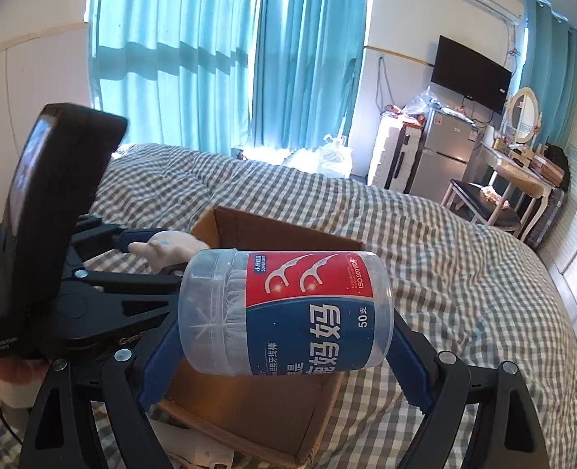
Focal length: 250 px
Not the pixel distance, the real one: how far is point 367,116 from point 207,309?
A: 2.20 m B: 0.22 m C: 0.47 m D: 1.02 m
A
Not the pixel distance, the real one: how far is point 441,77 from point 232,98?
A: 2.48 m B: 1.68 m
B
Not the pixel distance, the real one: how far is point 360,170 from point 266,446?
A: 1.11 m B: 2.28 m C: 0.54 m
B
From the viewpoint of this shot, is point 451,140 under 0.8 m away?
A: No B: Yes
A
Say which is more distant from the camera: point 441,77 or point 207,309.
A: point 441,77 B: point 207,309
A
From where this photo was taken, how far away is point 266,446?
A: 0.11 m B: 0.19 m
B
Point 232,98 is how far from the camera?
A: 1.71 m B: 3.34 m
A
